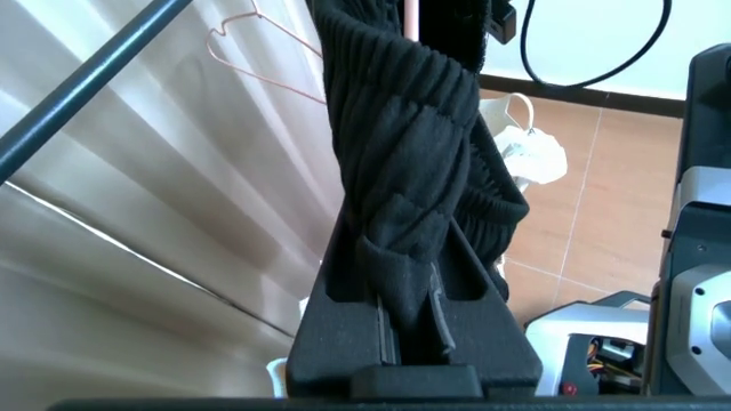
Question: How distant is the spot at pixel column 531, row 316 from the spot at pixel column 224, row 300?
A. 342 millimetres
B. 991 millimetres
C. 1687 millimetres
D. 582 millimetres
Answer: B.

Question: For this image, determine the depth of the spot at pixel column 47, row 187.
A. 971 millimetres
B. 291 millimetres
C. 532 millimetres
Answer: C.

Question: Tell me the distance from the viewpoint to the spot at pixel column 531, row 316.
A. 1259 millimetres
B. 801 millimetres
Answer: A.

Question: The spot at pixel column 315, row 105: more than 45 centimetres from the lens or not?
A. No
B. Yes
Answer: B.

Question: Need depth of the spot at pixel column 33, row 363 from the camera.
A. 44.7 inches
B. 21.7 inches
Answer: B.

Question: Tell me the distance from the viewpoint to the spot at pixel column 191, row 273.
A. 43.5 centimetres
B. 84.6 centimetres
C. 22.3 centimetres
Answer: B.

